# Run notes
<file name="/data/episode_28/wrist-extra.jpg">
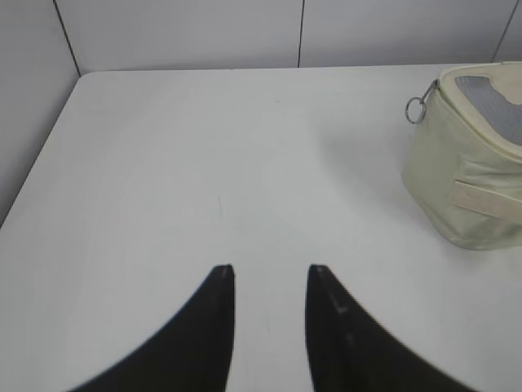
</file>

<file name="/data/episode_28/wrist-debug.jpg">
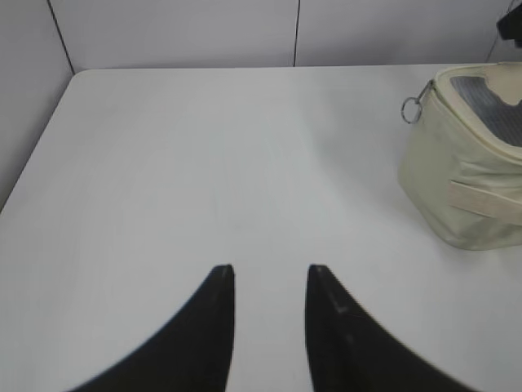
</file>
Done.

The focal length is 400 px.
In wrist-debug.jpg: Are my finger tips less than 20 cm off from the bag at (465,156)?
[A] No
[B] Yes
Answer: A
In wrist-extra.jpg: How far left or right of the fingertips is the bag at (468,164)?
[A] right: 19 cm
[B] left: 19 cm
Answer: A
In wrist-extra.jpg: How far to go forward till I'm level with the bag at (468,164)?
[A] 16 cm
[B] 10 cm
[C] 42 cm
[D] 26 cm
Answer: D
